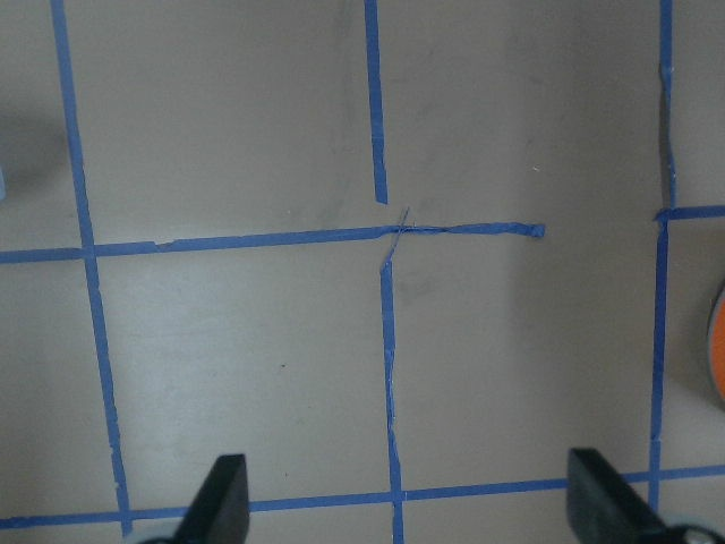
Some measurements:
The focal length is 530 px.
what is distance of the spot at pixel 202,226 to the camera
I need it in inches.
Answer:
Approximately 17.2 inches.
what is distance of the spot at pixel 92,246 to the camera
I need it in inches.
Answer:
Approximately 17.2 inches.
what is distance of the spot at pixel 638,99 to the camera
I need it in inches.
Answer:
Approximately 17.0 inches.
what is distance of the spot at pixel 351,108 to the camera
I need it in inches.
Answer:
Approximately 16.8 inches.
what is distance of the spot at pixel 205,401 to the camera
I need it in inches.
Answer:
Approximately 18.0 inches.
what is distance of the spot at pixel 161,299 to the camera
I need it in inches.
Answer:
Approximately 17.5 inches.
